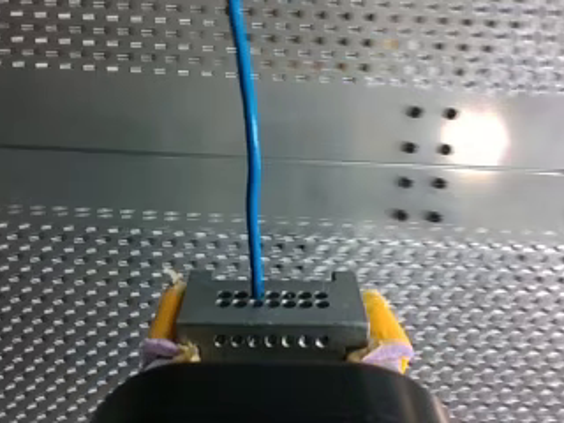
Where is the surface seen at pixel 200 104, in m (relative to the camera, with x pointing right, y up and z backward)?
(-0.070, 0.091, -0.456)

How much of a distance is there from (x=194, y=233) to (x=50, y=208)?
0.131 metres

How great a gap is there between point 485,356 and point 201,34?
0.392 meters

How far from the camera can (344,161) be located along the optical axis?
468mm

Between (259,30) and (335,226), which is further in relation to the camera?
(335,226)

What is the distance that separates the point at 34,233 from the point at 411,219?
1.118 ft

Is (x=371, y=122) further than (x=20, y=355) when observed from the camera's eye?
No

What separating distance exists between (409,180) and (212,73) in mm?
195

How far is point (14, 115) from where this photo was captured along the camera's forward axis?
455 mm

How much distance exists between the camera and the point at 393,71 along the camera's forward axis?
1.487ft

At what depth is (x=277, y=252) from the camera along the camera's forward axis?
1.587 feet

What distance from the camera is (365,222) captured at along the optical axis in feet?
1.574

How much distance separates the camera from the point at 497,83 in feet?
1.499

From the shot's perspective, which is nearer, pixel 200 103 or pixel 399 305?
pixel 200 103

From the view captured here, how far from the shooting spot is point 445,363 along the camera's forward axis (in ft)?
1.672

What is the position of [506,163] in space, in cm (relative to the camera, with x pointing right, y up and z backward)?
(19.5, 4.2, -47.1)

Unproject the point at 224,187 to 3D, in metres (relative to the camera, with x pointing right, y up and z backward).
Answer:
(-0.051, 0.021, -0.470)

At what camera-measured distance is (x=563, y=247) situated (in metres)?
0.488

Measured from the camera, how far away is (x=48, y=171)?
0.465 metres

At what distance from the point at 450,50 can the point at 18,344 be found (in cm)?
47.1

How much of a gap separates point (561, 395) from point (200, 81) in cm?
45.1
